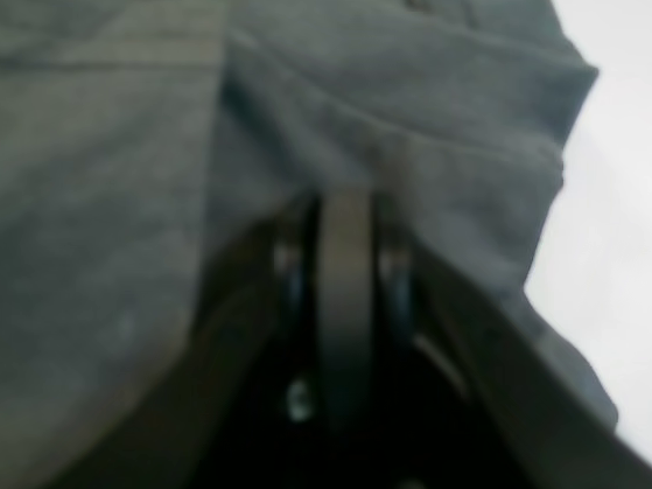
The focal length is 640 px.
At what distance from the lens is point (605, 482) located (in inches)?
2.27

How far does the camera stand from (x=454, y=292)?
9.2 cm

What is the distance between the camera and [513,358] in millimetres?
78

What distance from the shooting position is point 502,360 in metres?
0.08

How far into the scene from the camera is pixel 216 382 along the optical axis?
0.249ft
